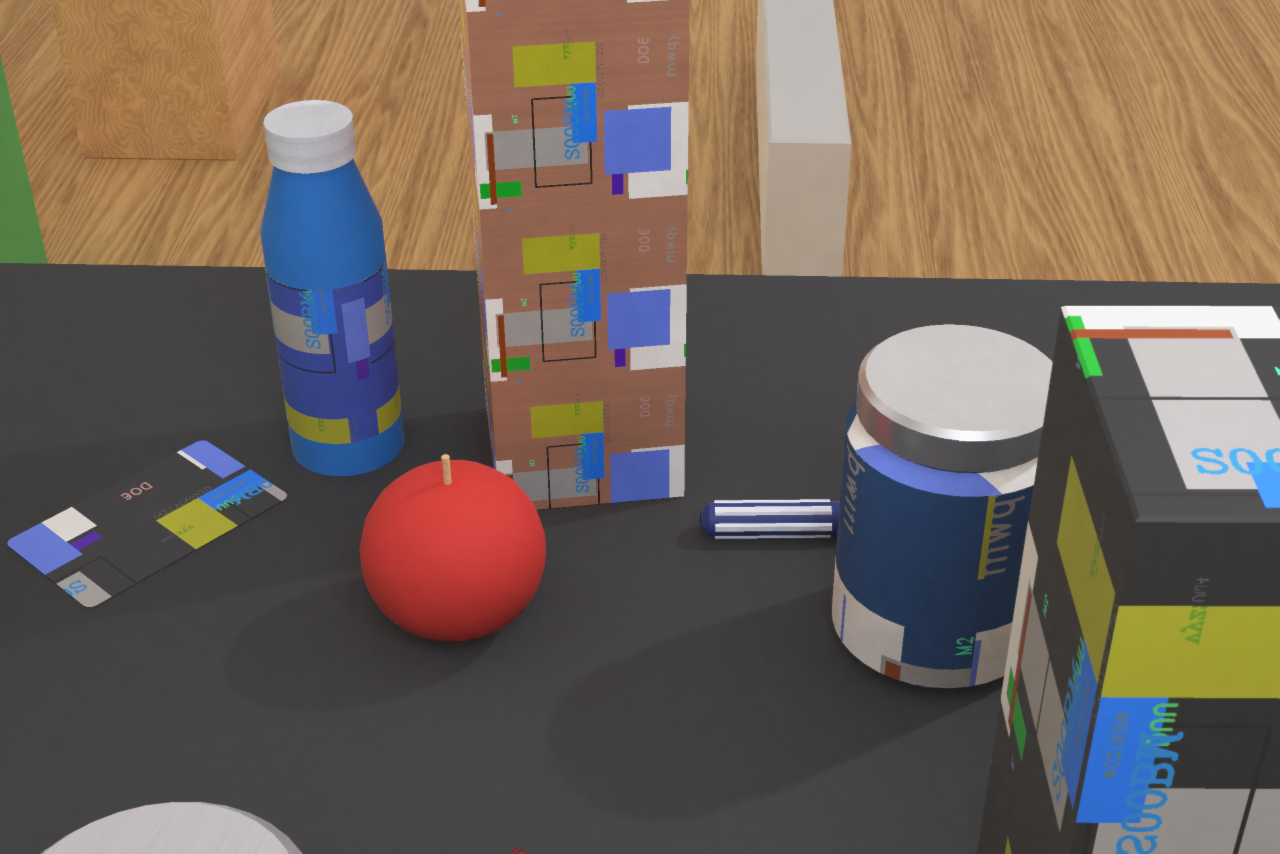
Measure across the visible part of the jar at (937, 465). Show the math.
Real size ≈ 11.4 cm
Edge pixels: (904, 682), (959, 325)
Size in the image = √((959 - 904)² + (682 - 325)²) = 361 px
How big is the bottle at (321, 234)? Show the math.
Real size ≈ 14.0 cm
Edge pixels: (303, 101), (355, 474)
Size in the image = √((355 - 303)² + (474 - 101)²) = 377 px
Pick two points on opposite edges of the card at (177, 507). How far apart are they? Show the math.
Real size ≈ 8.5 cm
Edge pixels: (45, 576), (250, 470)
Size in the image = √((250 - 45)² + (576 - 470)²) = 231 px
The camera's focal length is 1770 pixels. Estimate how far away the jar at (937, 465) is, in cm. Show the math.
Distance from the camera = focal length × real size / size in the image = 1770 × 11.4 / 361 = 55.9 cm
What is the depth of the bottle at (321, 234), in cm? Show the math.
Distance from the camera = focal length × real size / size in the image = 1770 × 14.0 / 377 = 65.7 cm
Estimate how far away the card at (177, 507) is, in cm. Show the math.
Distance from the camera = focal length × real size / size in the image = 1770 × 8.5 / 231 = 65.1 cm
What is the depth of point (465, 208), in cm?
265.3
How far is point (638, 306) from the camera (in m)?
0.601
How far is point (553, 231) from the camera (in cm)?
57.9
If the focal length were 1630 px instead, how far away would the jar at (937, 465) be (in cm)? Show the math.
Distance from the camera = focal length × real size / size in the image = 1630 × 11.4 / 361 = 51.5 cm
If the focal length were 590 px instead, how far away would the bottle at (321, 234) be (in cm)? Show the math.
Distance from the camera = focal length × real size / size in the image = 590 × 14.0 / 377 = 21.9 cm
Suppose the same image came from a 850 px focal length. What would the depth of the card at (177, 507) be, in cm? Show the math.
Distance from the camera = focal length × real size / size in the image = 850 × 8.5 / 231 = 31.3 cm
